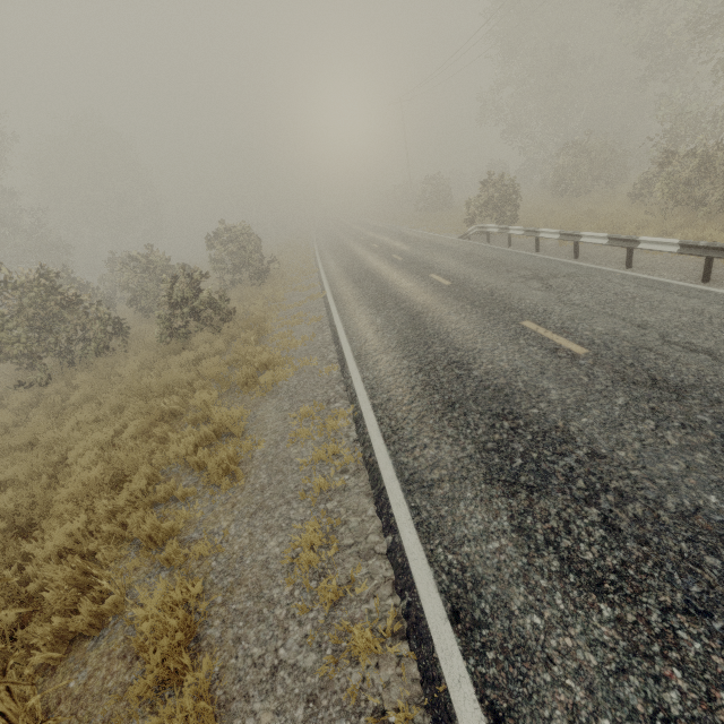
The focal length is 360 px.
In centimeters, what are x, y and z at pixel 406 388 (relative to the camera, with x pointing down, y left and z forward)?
(46, -77, 625)

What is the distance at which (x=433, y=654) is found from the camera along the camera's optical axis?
2.75m

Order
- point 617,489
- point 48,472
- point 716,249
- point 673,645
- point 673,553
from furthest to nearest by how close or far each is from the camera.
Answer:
point 716,249 → point 48,472 → point 617,489 → point 673,553 → point 673,645

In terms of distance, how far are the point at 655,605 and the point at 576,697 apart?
90cm

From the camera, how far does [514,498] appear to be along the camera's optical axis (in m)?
3.74

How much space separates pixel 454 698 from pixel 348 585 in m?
1.24

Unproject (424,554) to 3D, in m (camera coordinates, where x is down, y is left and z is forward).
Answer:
(1.85, -0.60, 3.47)

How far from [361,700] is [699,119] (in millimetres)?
24811

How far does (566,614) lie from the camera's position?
2.72m

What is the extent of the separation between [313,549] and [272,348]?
6.99m

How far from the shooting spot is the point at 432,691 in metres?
2.60

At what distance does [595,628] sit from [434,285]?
980 cm

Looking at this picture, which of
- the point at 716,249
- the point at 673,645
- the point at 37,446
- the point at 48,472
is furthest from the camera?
the point at 37,446

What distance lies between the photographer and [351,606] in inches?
132

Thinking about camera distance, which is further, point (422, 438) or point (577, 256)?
point (577, 256)

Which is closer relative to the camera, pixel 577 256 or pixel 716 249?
pixel 716 249

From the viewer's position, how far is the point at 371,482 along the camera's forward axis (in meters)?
4.63

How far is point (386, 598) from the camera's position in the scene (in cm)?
330

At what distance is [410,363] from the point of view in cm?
704

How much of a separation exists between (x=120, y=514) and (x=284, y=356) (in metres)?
5.25

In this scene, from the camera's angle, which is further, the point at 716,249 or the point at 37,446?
the point at 37,446

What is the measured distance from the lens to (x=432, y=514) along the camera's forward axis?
12.6ft
